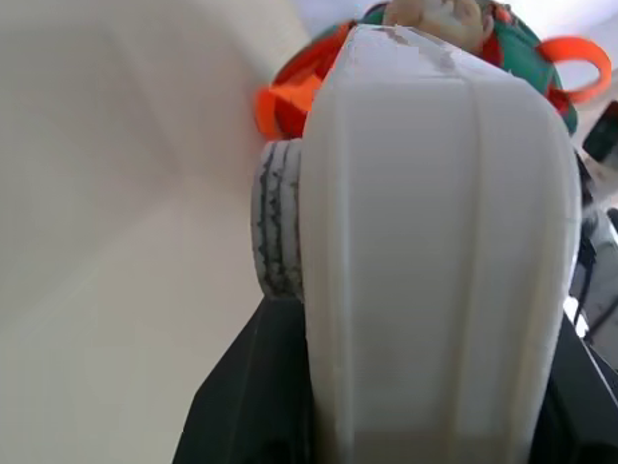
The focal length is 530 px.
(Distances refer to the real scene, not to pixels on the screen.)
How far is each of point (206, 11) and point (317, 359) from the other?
15.23 inches

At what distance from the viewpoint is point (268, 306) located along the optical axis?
0.079 meters

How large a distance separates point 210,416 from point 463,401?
0.029 m

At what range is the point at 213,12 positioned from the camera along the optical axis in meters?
0.403

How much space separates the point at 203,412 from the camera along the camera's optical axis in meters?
0.062

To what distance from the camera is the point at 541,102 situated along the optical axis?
2.36 inches

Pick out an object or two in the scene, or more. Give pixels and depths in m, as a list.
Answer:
- box (435, 254): 0.057 m

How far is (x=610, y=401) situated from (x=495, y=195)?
2.8cm

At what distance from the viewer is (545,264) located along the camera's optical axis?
0.055 meters

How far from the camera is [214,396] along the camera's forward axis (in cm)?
6.3

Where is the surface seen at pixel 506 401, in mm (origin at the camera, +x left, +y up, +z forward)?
(-22, -19, 57)

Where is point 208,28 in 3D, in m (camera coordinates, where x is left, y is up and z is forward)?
(0.072, 0.147, 0.388)

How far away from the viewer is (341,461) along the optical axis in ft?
0.199

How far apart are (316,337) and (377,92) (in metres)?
0.029

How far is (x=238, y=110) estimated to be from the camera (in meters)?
0.383
